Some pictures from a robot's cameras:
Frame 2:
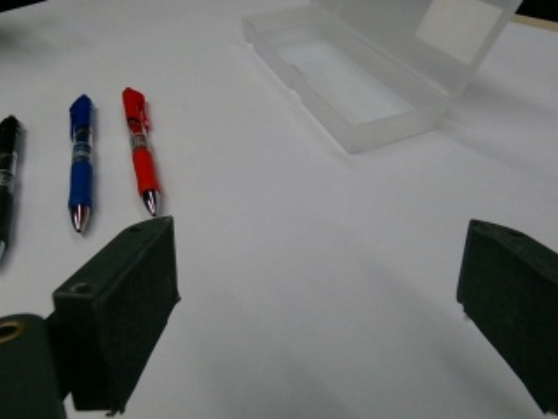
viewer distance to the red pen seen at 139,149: 230 mm
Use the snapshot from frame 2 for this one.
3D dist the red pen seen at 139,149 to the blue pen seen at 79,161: 36 mm
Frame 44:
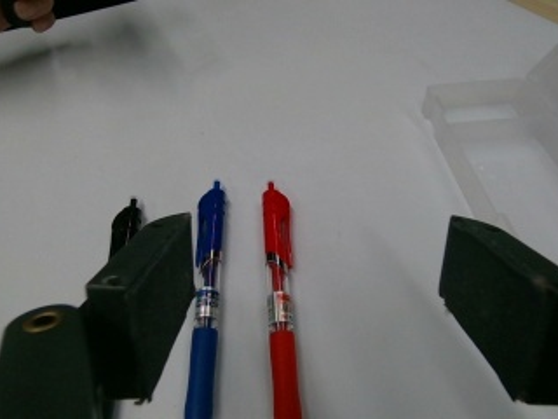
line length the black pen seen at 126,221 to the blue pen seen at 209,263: 58 mm
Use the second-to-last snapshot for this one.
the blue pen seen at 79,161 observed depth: 226 mm
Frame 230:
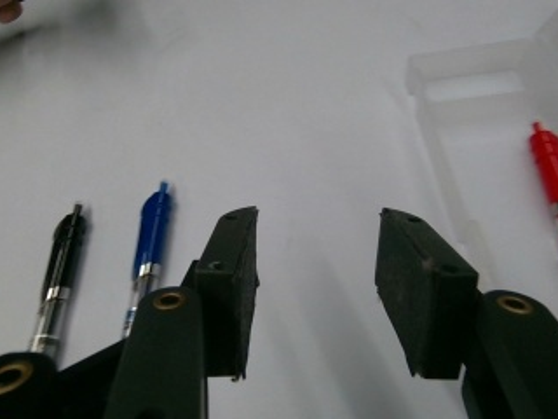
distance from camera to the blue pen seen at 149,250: 192 mm
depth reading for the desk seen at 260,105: 249 mm
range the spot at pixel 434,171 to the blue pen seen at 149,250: 155 mm
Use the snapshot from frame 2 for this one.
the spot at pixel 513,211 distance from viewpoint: 192 mm
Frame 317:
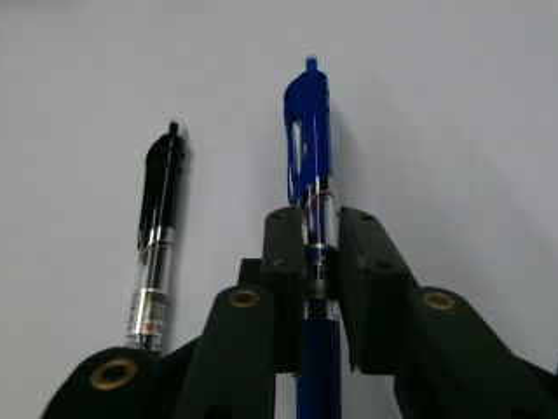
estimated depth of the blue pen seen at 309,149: 109 mm
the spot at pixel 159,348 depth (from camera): 126 mm
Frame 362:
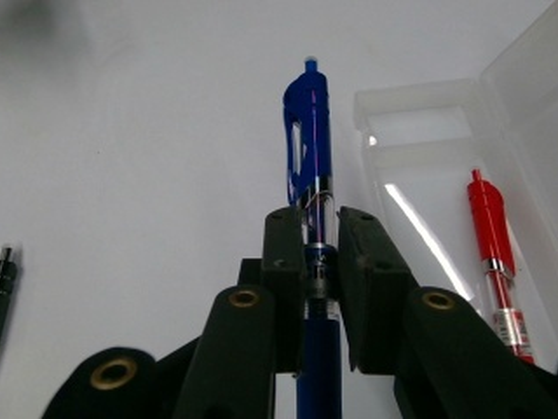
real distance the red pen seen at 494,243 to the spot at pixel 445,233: 23 mm
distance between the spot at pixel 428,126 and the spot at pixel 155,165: 167 mm
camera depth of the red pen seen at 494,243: 180 mm
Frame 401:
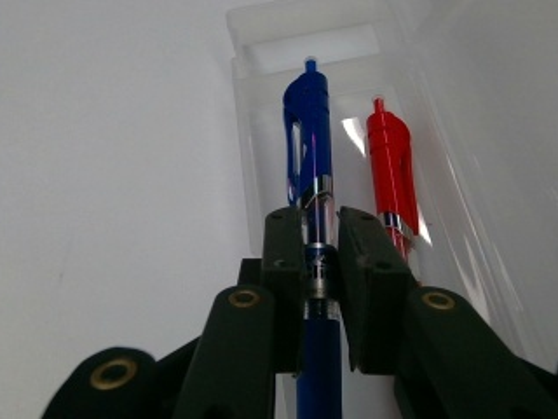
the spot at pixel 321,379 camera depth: 85 mm
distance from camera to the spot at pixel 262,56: 183 mm
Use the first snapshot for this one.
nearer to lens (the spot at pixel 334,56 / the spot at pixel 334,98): the spot at pixel 334,98
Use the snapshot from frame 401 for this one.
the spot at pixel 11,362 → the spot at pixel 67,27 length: 174 mm
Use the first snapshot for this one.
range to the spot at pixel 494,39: 215 mm
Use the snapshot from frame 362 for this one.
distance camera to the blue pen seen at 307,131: 108 mm
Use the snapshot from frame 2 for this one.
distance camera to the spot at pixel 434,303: 158 mm
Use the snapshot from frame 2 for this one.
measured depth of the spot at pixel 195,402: 135 mm
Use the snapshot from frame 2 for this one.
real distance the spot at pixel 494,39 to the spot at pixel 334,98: 106 mm
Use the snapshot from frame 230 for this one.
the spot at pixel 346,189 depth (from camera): 205 mm
